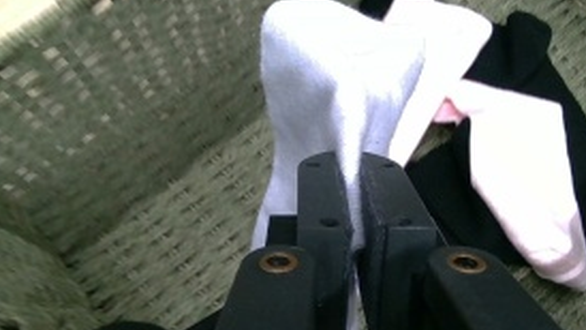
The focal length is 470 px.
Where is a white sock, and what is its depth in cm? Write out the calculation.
Position in the image: (520, 157)
Edge pixels: (501, 91), (555, 278)
Apparent span = √((555 − 501)² + (278 − 91)²) = 195 px
Real span ≈ 11.7 cm
Depth = focal length × real span ÷ apparent span = 470 × 11.7 ÷ 195 = 28.2 cm
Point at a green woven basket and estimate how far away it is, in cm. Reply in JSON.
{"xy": [67, 172], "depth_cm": 26.9}
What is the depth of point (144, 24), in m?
0.215
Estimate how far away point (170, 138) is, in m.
0.287
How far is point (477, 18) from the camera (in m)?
0.305
